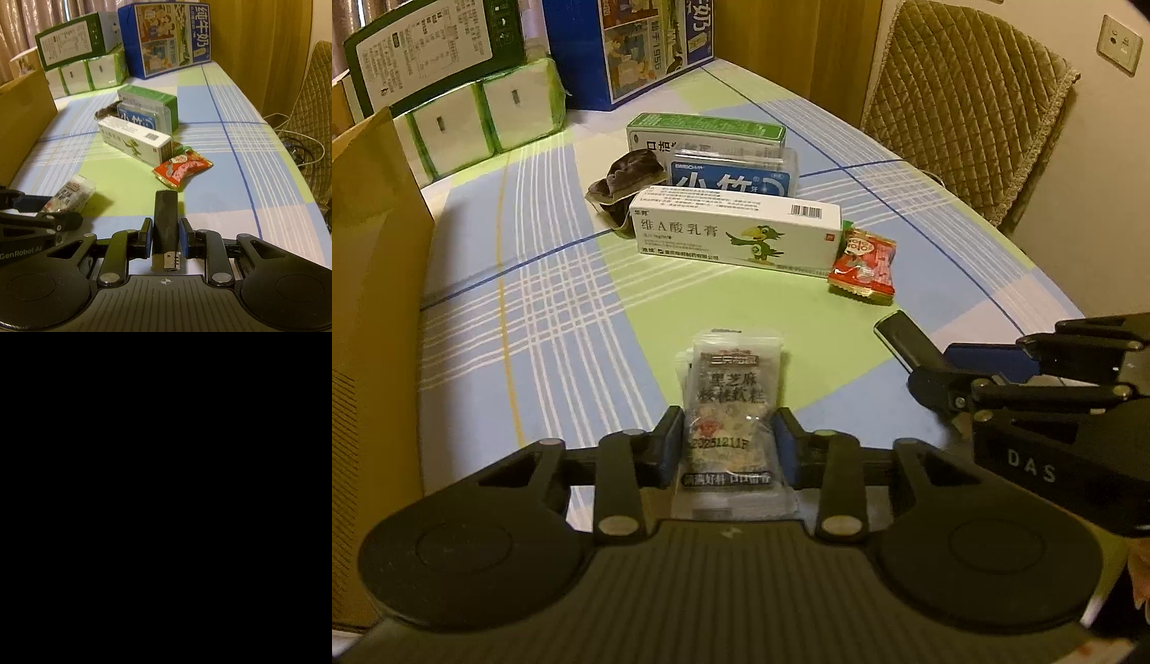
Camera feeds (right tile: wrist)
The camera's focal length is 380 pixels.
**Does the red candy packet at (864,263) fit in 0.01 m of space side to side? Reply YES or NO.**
NO.

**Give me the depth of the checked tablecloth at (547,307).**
About 0.216 m from the camera.

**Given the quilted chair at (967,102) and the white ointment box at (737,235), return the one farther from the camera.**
Probably the quilted chair.

